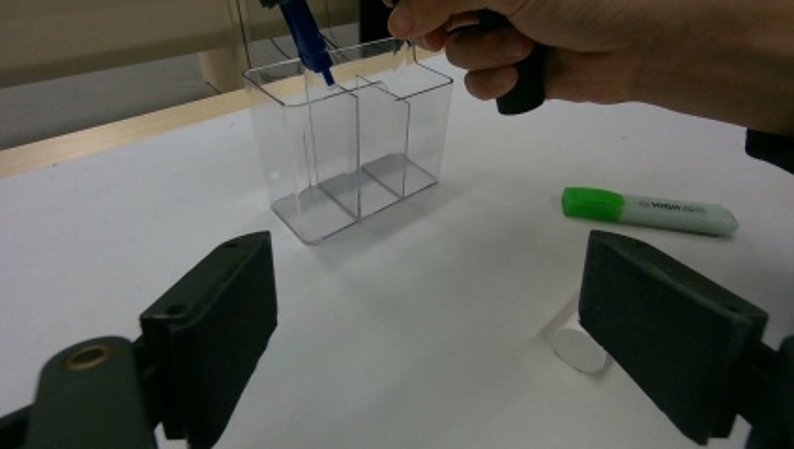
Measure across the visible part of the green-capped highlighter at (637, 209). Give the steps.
Real span ≈ 12.1 cm
Endpoints: (563, 200), (735, 223)
Span in the image = √((735 − 563)² + (223 − 200)²) = 174 px
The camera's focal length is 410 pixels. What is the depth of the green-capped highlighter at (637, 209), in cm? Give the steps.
Depth = focal length × real span / span in the image = 410 × 12.1 / 174 = 28.5 cm
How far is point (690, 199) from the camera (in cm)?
33.7
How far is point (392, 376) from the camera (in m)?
0.20
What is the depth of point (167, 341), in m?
0.06
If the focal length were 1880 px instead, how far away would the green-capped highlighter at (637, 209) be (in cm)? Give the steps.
Depth = focal length × real span / span in the image = 1880 × 12.1 / 174 = 130.7 cm
